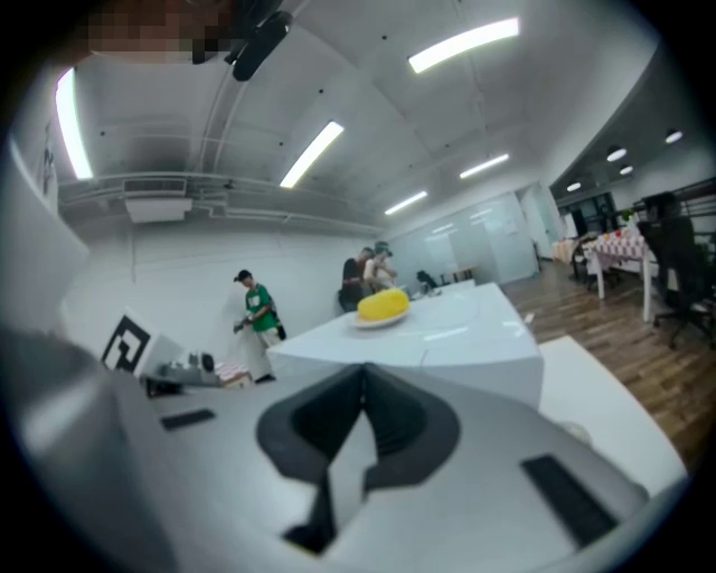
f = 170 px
(1) Find the corn and give the pixel.
Solution: (383, 306)
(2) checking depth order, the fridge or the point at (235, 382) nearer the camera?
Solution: No fridge visible.
(3) Please compute the straight-line distance between the point at (348, 198) and the point at (470, 210).
Solution: 365 cm.
